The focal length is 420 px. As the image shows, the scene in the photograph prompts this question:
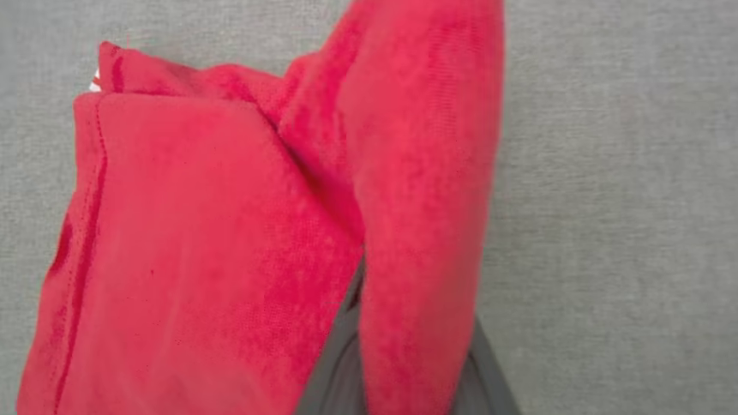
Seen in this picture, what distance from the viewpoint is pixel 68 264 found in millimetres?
189

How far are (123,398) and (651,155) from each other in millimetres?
239

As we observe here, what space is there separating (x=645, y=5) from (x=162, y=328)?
0.781ft

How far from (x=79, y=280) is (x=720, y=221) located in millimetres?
266

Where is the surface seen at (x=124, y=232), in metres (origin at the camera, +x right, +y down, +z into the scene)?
(-0.100, 0.010, 0.179)

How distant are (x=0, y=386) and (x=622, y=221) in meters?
0.314

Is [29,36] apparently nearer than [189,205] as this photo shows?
No

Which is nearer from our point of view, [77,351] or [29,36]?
[77,351]

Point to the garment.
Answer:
(195,261)

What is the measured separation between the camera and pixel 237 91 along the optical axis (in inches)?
7.28

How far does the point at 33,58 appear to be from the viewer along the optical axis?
0.780 feet

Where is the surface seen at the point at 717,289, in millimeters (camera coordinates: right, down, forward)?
(136, 32, 152)

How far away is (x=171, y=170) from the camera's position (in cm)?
17.3

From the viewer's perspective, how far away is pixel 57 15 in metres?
0.241

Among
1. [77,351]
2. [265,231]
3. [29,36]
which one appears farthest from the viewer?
[29,36]

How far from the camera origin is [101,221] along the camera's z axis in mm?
188

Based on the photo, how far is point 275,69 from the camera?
20.1cm

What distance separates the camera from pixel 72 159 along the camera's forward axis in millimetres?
220
